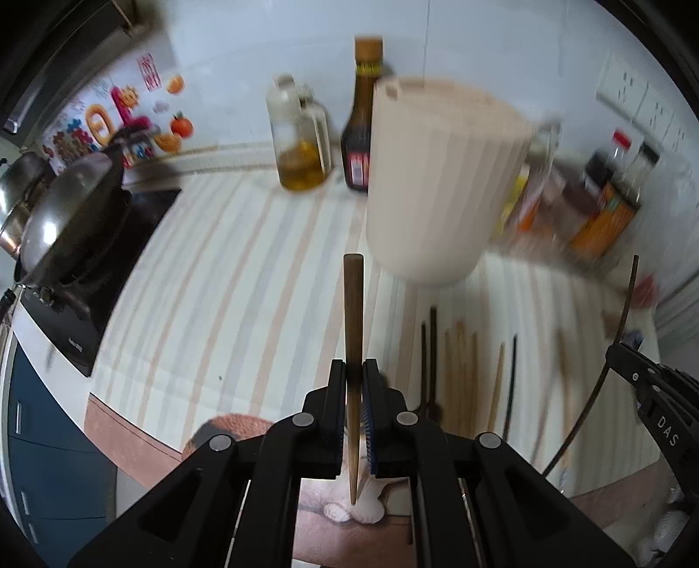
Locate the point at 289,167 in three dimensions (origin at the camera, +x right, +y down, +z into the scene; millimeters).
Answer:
(-90, -188, 352)

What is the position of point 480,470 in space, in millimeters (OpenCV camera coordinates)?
(34, 46, 54)

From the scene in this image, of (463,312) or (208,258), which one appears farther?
(208,258)

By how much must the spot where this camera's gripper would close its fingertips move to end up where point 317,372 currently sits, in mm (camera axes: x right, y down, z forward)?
(-33, 42, 132)

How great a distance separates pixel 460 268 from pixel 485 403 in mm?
150

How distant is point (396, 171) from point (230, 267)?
242mm

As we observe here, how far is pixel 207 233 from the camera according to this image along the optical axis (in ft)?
1.169

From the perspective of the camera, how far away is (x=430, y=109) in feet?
0.508

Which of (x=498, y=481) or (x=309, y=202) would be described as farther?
(x=309, y=202)

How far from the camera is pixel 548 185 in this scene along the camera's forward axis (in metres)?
0.268

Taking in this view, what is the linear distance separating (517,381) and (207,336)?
0.359m

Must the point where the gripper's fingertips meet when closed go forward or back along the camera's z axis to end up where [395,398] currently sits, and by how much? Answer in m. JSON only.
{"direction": "back", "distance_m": 0.040}

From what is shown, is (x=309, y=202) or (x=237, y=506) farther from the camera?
(x=309, y=202)

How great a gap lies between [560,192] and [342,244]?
302mm

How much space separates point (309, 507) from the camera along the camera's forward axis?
0.649 feet

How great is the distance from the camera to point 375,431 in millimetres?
72

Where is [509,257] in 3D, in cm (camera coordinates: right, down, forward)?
(21.7, -5.5, 32.0)

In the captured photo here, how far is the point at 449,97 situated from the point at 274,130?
0.235 meters

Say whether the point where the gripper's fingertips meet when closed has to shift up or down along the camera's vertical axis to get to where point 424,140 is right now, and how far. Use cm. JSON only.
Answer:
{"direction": "up", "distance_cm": 14.4}

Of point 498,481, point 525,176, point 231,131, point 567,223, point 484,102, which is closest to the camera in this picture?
point 498,481

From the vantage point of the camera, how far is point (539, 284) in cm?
30.2

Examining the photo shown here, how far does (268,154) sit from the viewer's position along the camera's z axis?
1.328 feet

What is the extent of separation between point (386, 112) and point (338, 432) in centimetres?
20.0

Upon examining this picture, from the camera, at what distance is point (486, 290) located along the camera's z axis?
0.300 m

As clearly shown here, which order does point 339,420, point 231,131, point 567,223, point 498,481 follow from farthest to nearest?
point 231,131
point 567,223
point 339,420
point 498,481

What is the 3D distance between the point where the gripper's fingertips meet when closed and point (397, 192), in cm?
15.4

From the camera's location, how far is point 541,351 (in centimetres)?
26.0
